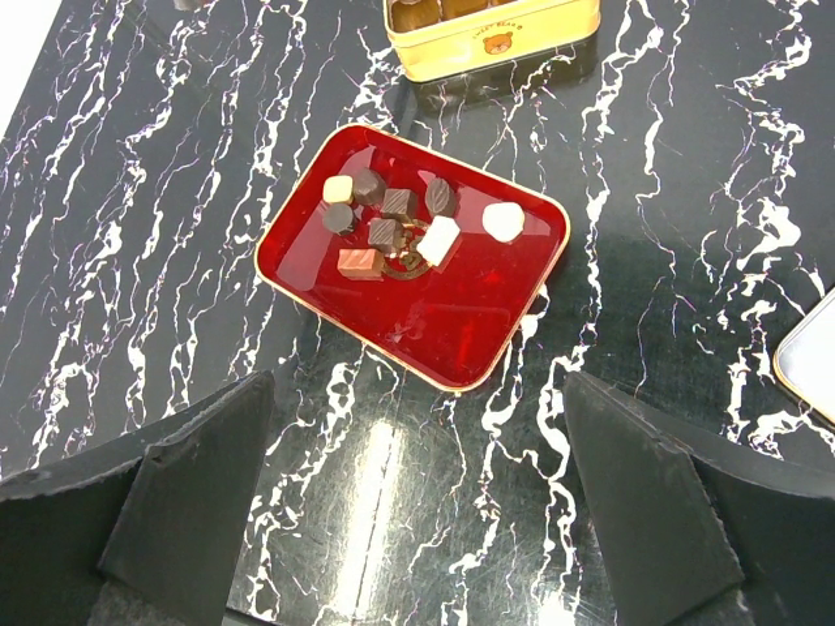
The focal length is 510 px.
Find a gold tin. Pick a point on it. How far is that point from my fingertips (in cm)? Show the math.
Where the fingertips would meet: at (416, 385), depth ≈ 14.9 cm
Gold tin: at (523, 26), depth ≈ 42.7 cm
Forward = object depth - fingertip depth = 42.7 - 14.9 = 27.8 cm
Right of the fingertips ≈ 8.7 cm
Down from the fingertips ≈ -26.6 cm
Distance = √(forward² + right² + down²) = √(27.8² + 8.7² + (-26.6)²) = 39.4 cm
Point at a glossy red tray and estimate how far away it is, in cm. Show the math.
Pixel: (448, 322)
Edges: (357, 336), (461, 163)
Span in the image = √((461 - 357)² + (336 - 163)²) = 202 px
True span ≈ 16.7 cm
Depth = focal length · true span / span in the image = 510 · 16.7 / 202 = 42.2 cm
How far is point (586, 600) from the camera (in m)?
0.33
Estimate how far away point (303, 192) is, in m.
0.47
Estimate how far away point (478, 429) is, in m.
0.38
